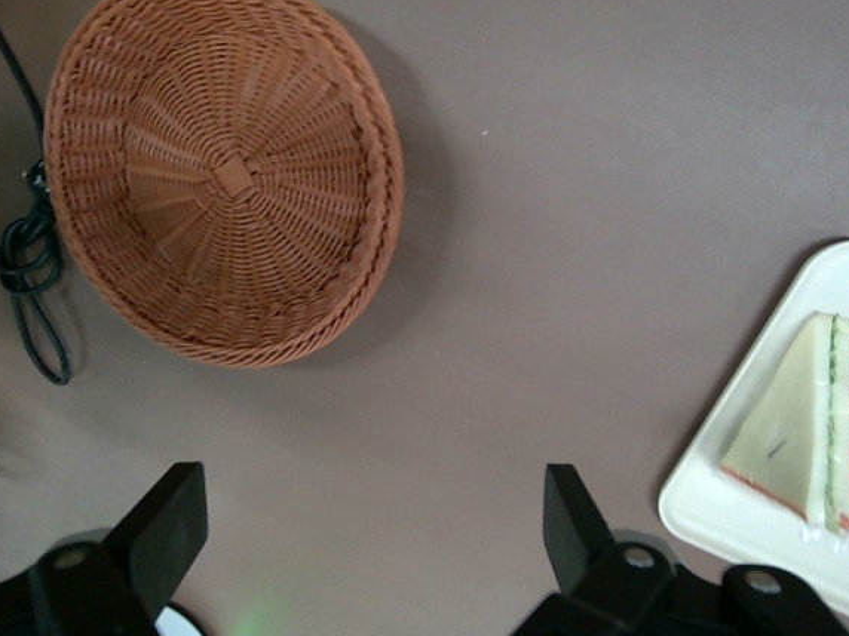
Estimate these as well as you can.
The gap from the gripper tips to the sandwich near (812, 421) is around 0.332 meters.
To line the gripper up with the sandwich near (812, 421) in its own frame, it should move 0.263 meters to the right and 0.066 meters down.
